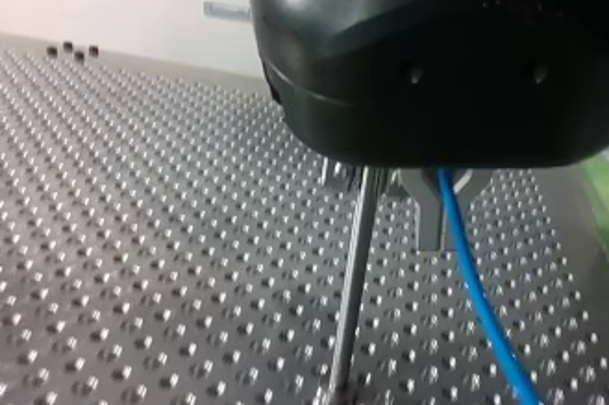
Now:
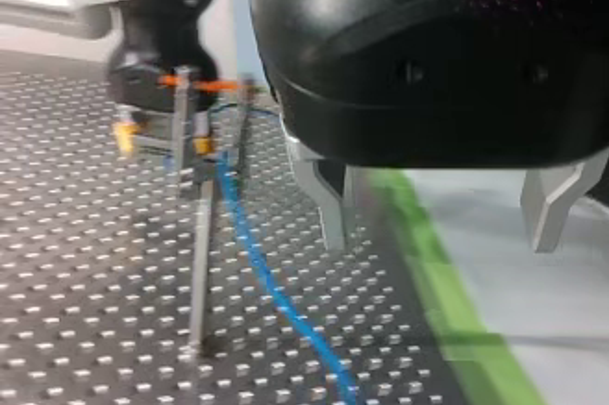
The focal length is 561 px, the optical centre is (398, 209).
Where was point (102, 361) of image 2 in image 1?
[224, 394]
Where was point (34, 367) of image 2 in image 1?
[147, 386]
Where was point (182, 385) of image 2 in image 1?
out of view
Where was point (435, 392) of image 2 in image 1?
out of view
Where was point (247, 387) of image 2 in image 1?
out of view
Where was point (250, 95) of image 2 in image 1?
hidden
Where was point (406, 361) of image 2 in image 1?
out of view
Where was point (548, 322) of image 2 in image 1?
out of view
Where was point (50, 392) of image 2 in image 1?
out of view
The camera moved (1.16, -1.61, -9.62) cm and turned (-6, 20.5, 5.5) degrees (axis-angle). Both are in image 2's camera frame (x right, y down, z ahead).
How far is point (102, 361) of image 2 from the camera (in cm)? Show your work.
In image 1: (224, 394)
Lens distortion: small
Without the rotation = (224, 394) rotated by (6, -20.5, -5.5) degrees = (-4, 388)
Shift in x = -4 - 102 = -106 px
Pixels from centre = -4 - 398 = -402 px
Depth = (focal length * move right - pixels from centre * move ahead) / shift = (561 * 1.16 - (-402) * (-9.62)) / (-106) = (650.76 - 3867.24) / (-106) = -3216.48 / (-106) = 30.3 cm
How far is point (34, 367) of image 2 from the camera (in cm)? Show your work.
In image 1: (147, 386)
Lens distortion: small
Without the rotation = (147, 386) rotated by (6, -20.5, -5.5) degrees = (-116, 400)
Shift in x = -116 - 34 = -150 px
Pixels from centre = -116 - 398 = -514 px
Depth = (focal length * move right - pixels from centre * move ahead) / shift = (561 * 1.16 - (-514) * (-9.62)) / (-150) = (650.76 - 4944.68) / (-150) = -4293.92 / (-150) = 28.6 cm
